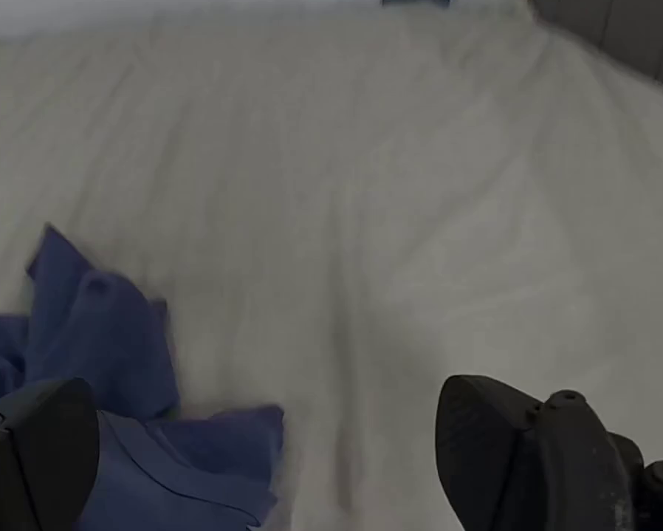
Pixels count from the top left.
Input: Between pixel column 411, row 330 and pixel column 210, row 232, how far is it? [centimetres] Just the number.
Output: 17.1
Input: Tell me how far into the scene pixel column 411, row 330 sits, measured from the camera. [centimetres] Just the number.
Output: 27.8
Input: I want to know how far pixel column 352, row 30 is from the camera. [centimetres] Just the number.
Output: 64.3
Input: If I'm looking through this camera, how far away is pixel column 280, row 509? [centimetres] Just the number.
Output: 20.6
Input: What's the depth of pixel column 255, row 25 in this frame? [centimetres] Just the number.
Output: 66.2
